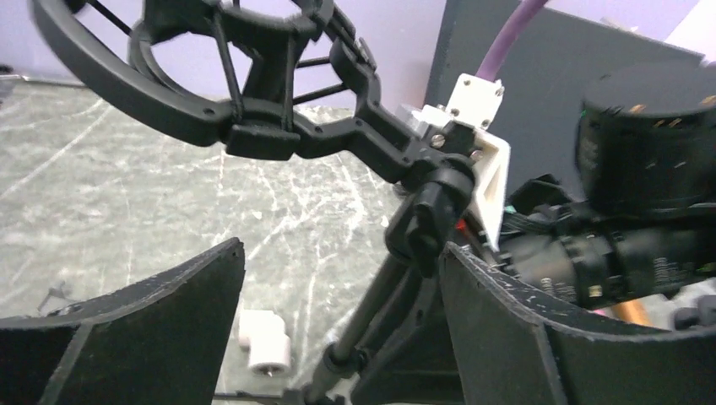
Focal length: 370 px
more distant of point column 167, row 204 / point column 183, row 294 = Point column 167, row 204
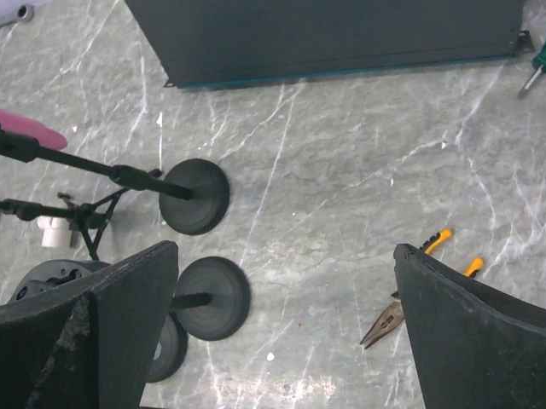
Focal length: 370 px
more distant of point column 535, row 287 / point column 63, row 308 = Point column 535, row 287
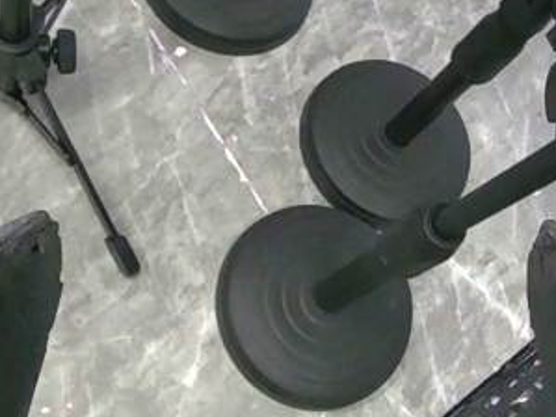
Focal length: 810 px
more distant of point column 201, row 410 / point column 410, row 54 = Point column 410, row 54
